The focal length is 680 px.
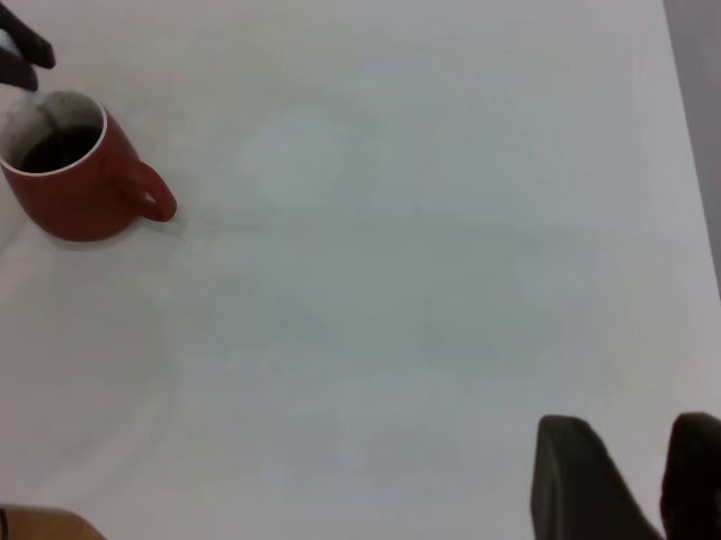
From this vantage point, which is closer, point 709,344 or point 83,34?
point 709,344

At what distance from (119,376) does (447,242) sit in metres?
0.271

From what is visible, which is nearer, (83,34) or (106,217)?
(106,217)

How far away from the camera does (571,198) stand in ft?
1.904

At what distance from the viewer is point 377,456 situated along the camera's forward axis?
1.551 feet

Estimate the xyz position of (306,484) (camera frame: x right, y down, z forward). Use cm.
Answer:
(-3.2, 14.1, 46.4)

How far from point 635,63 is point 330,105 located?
11.61 inches

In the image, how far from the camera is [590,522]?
89 millimetres

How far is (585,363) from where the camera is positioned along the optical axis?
0.508 meters

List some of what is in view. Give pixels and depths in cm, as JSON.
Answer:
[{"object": "cup", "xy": [86, 186], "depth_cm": 51.1}]

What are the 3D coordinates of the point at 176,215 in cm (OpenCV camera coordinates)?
(-14.7, -5.0, 56.7)

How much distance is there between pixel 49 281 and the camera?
0.537 meters

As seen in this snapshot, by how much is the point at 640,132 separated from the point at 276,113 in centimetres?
32.6

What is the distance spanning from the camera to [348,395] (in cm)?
49.3

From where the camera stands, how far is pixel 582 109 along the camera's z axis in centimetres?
62.9

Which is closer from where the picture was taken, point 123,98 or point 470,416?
point 470,416

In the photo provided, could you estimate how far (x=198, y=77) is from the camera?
0.641 metres

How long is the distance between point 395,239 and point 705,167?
1.350ft
